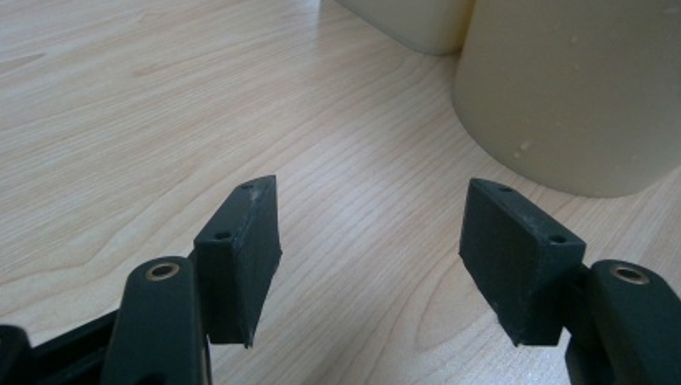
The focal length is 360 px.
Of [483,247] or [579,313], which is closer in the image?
[579,313]

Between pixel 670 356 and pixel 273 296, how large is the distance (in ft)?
0.411

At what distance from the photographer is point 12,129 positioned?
0.191 meters

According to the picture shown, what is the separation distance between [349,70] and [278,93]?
5.3 cm

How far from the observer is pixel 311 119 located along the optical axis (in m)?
0.211

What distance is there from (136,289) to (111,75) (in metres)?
0.212

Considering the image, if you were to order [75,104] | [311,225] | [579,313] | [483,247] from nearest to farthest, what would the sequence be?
[579,313]
[483,247]
[311,225]
[75,104]

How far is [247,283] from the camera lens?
0.252 feet

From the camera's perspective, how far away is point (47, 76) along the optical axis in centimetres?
21.7

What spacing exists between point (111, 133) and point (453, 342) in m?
0.201

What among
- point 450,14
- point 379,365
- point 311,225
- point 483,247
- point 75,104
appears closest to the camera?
point 483,247

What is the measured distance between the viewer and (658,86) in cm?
14.3

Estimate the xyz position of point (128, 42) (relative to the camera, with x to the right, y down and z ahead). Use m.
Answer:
(-0.145, -0.103, 0.243)

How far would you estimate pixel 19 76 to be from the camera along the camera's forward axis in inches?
8.47

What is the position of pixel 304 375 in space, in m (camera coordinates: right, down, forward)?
(-0.013, 0.068, 0.132)

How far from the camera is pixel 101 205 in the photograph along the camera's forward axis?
0.168 metres

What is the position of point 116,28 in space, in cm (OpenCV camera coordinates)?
(-15.8, -11.6, 25.1)

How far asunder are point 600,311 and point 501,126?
0.147m

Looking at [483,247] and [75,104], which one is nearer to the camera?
[483,247]

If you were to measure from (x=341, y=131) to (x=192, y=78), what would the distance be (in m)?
0.103

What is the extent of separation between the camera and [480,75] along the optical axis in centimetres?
19.4

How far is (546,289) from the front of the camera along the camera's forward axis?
74 millimetres
